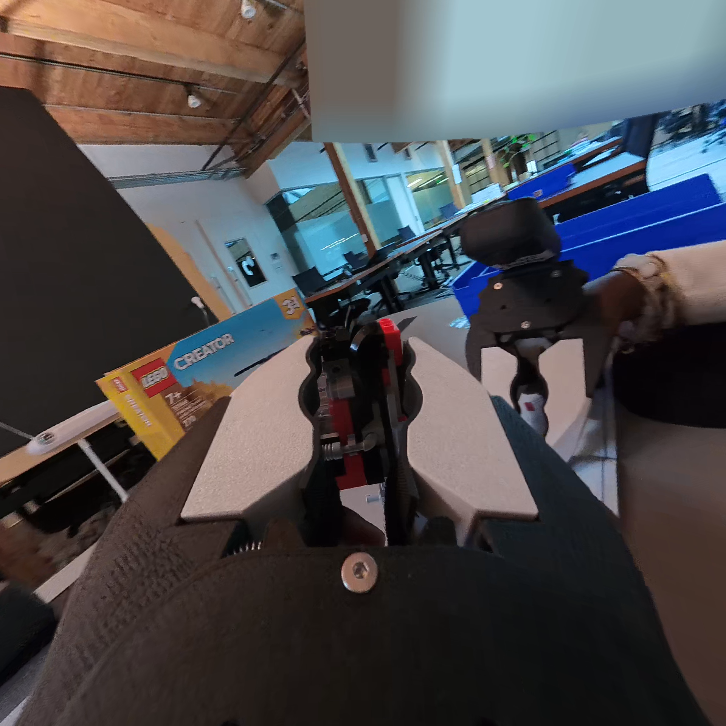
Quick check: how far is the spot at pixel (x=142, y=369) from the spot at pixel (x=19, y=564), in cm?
About 245.5 cm.
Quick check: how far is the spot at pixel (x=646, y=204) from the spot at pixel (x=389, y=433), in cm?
About 54.8 cm.
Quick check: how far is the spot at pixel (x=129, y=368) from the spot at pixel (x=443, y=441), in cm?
About 32.2 cm.
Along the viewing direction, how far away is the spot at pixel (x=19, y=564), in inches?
About 66.5 in.
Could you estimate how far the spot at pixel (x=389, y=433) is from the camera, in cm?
About 13.2 cm.
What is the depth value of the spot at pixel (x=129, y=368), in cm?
About 28.9 cm.
